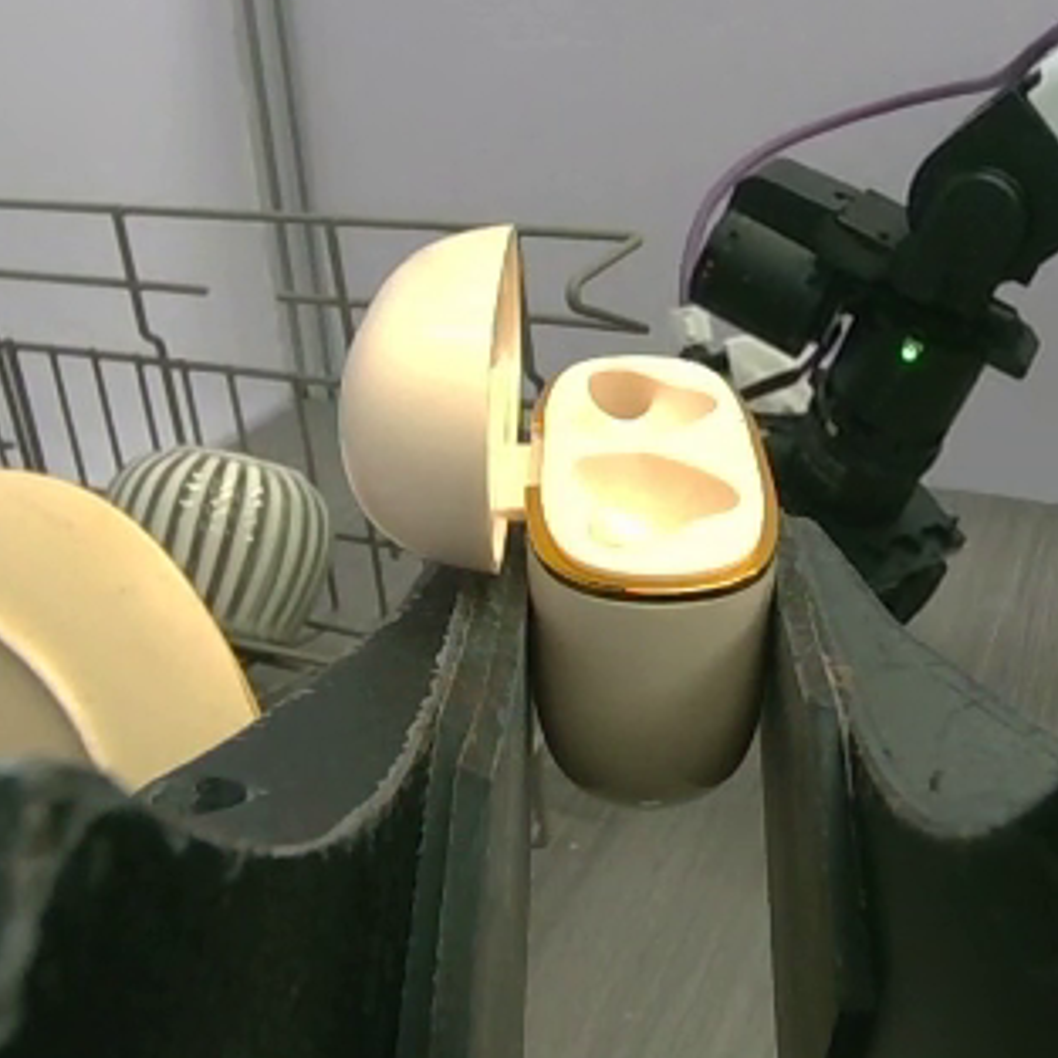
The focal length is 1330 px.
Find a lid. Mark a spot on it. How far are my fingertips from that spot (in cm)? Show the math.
Where the fingertips would meet: at (652, 541), depth ~ 14.9 cm
Lid: at (434, 458), depth ~ 11.1 cm
Ahead = object depth - fingertip depth = 11.1 - 14.9 = -3.8 cm
Right of the fingertips ~ -1.7 cm
Down from the fingertips ~ -1.2 cm
Total distance = sqrt(ahead**2 + right**2 + down**2) = sqrt((-3.8)**2 + (-1.7)**2 + (-1.2)**2) = 4.3 cm
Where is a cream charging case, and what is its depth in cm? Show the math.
Pixel: (637, 488)
Edge pixels: (406, 265), (756, 721)
Apparent span = sqrt((756 - 406)**2 + (721 - 265)**2) = 575 px
Actual span ~ 5.2 cm
Distance from the camera = focal length * actual span / apparent span = 1330 * 5.2 / 575 = 12.0 cm
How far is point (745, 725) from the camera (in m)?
0.120
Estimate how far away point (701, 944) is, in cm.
49.3
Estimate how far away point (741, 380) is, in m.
0.613
